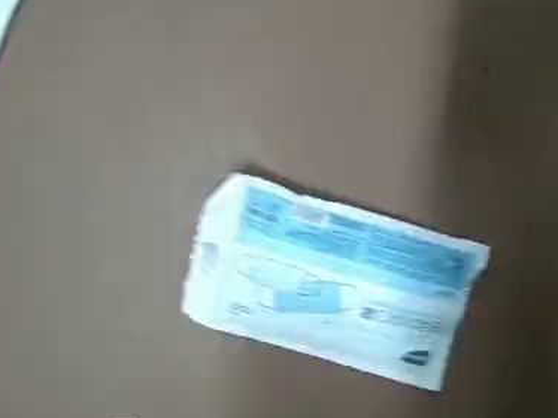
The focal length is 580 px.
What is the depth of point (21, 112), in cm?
48.3
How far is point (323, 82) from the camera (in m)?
0.471
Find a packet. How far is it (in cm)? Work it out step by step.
Pixel: (336, 278)
Edges: (194, 240), (463, 317)
Size in pixels = √((463 - 194)² + (317 - 240)²) = 280 px
Actual size ≈ 24.7 cm
Depth = focal length × actual size / size in pixels = 580 × 24.7 / 280 = 51.2 cm
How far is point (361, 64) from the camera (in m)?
0.467
